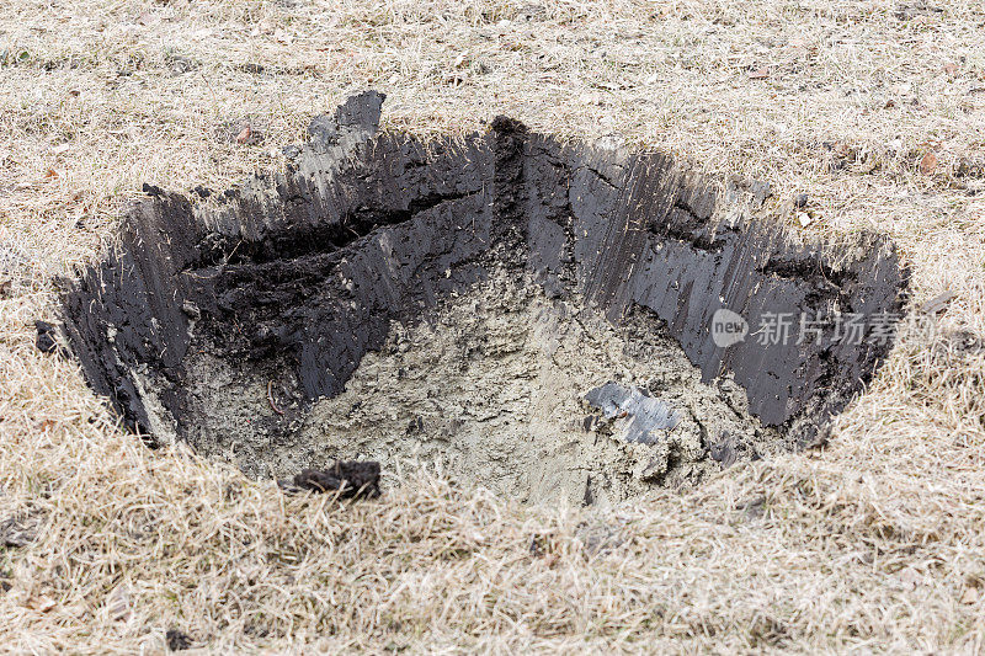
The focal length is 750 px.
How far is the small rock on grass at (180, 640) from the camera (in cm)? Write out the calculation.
Edges: (165, 640), (192, 640)
True size ≈ 8.0 cm
Size in the image = 192 - 165 = 27 px
Depth = focal length * true size / size in the image = 750 * 8.0 / 27 = 222.2 cm
